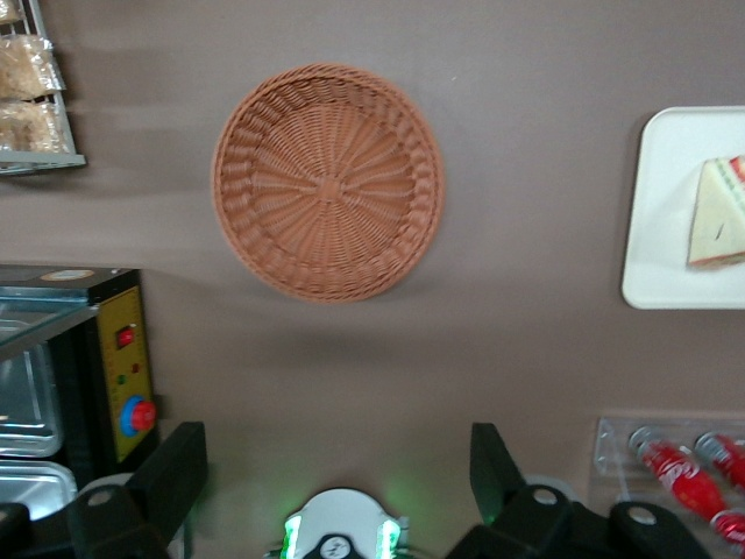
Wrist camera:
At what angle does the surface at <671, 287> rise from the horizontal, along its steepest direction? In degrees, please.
About 0°.
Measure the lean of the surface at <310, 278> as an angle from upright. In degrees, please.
About 43°.
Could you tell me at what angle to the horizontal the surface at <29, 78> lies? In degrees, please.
About 5°.
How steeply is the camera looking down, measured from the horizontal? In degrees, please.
About 76°.
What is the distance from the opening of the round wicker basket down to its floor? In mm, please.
About 45 millimetres.
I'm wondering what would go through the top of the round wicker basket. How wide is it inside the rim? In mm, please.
About 274 millimetres.
